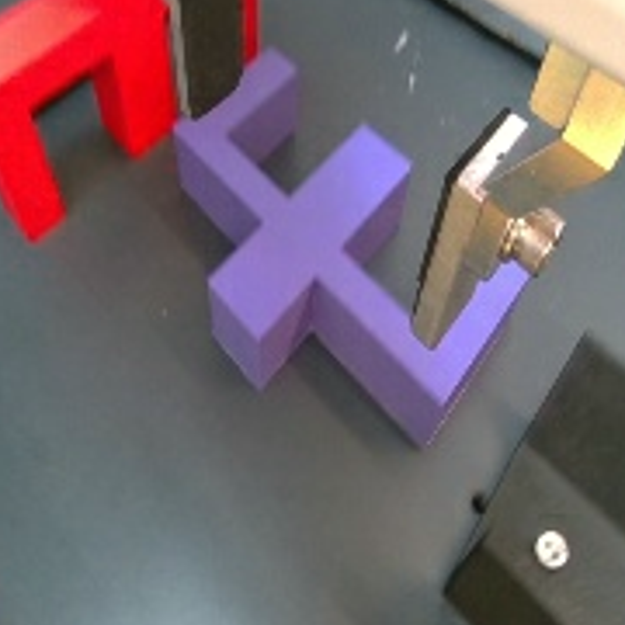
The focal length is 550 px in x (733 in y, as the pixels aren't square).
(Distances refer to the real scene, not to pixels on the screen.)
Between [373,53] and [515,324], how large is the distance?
0.16 metres

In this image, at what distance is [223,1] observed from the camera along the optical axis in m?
0.16

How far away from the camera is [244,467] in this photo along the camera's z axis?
218mm

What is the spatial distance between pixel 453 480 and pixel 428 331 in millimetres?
96

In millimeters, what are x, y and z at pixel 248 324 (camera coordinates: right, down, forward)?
(-25, 3, 211)

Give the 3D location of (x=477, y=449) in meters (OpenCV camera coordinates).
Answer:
(0.068, 0.042, 0.230)

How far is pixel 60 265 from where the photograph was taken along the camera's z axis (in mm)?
253

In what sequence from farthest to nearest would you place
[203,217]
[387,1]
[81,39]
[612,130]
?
[387,1] → [203,217] → [81,39] → [612,130]

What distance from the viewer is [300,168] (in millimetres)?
289

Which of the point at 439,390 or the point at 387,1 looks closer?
the point at 439,390

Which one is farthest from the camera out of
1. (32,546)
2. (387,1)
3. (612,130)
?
(387,1)

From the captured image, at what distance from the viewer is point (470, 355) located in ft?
0.70

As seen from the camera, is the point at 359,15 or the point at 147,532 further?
the point at 359,15

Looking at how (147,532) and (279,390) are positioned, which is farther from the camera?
(279,390)

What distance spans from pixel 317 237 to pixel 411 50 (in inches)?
6.15

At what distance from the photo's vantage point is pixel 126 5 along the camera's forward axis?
0.23 metres

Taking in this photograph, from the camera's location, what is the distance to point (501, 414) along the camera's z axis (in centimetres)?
23.7

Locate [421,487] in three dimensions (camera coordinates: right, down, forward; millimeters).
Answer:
(43, 52, 220)

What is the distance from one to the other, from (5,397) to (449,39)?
293mm

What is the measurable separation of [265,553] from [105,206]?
0.504ft

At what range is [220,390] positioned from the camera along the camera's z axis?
0.23 metres

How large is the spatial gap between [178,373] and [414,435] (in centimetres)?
10.2

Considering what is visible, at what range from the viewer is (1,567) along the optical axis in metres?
0.19
